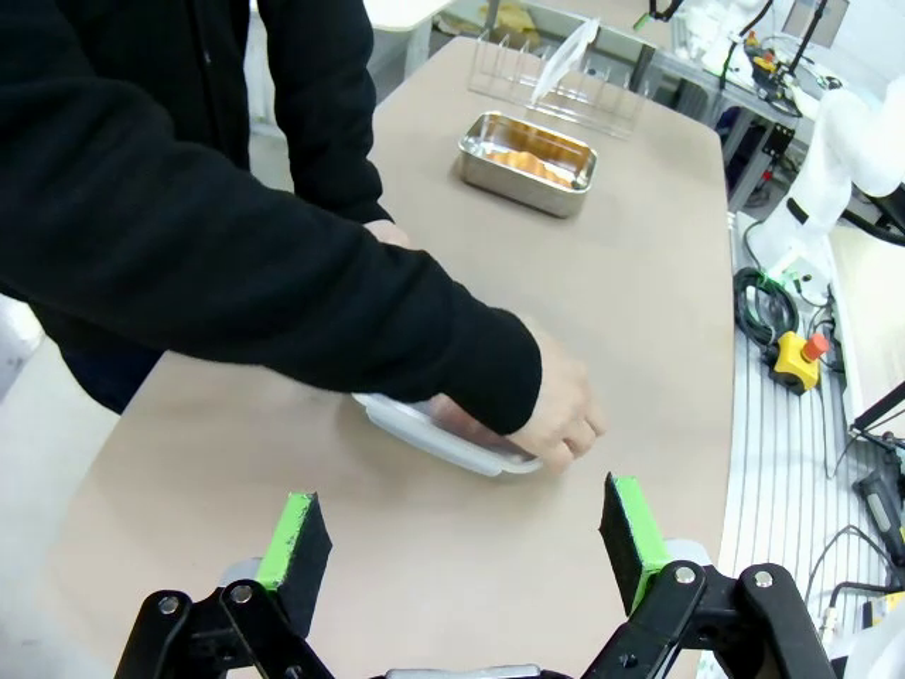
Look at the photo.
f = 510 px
- the container near (529,163) breadth (centimeters): 19.3
- the container near (529,163) depth estimate (centimeters): 67.9
